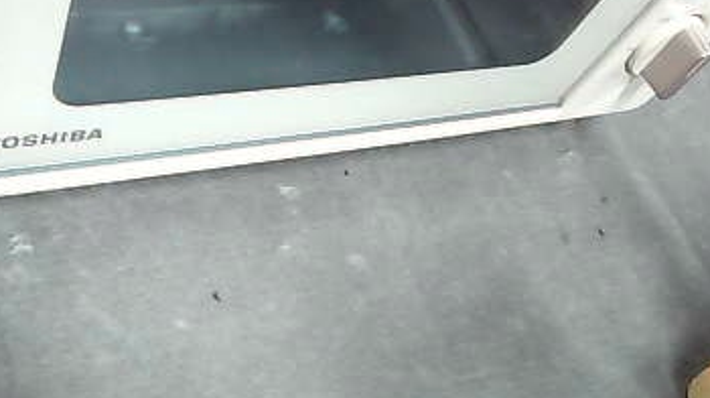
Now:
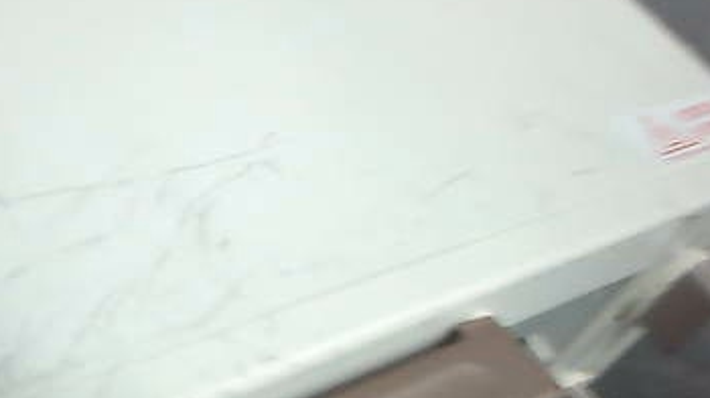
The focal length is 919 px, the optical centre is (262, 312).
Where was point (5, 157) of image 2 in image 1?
out of view
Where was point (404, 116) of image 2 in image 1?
out of view
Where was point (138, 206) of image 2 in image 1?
out of view
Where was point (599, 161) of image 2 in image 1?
out of view
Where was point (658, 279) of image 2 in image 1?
out of view
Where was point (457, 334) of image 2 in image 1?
out of view
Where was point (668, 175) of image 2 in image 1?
out of view
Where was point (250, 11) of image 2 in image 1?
out of view
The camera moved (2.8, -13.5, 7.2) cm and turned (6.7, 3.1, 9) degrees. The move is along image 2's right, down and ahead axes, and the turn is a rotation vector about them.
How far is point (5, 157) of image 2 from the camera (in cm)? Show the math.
Match in image 1: out of view, so can't triangulate
Estimated depth ~ 19.2 cm
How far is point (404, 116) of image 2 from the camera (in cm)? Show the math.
Match in image 1: out of view, so can't triangulate
Estimated depth ~ 24.3 cm
